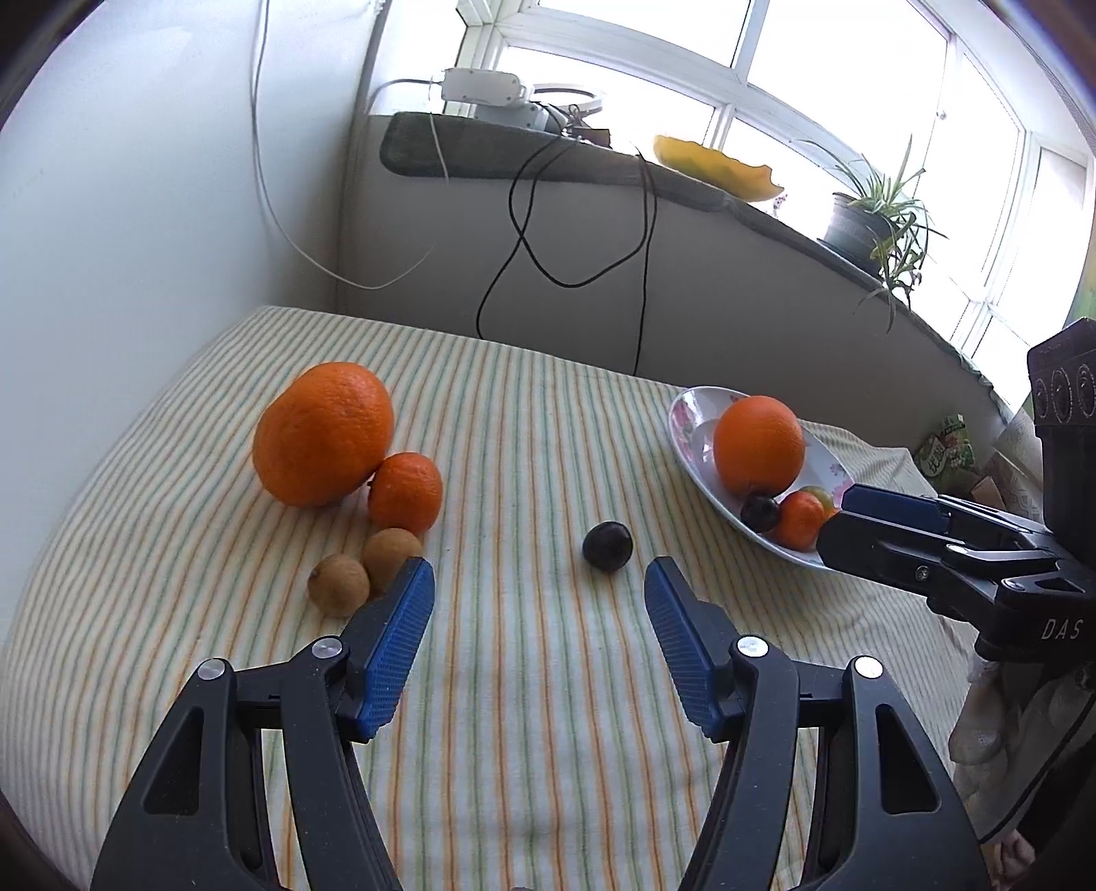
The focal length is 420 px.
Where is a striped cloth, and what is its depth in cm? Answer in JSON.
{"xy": [535, 685], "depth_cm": 14.8}
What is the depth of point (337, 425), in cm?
15.7
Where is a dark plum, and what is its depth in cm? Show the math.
Pixel: (606, 545)
Opposite edges: (589, 565), (627, 528)
Size in the image = √((627 − 589)² + (565 − 528)²) = 53 px
Actual size ≈ 2.6 cm
Depth = focal length × actual size ÷ size in the image = 420 × 2.6 ÷ 53 = 20.6 cm
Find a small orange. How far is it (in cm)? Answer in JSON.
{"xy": [405, 493], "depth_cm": 17.5}
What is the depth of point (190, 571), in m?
0.14
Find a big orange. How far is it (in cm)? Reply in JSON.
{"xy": [322, 434], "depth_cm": 15.3}
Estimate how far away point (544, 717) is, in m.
0.14
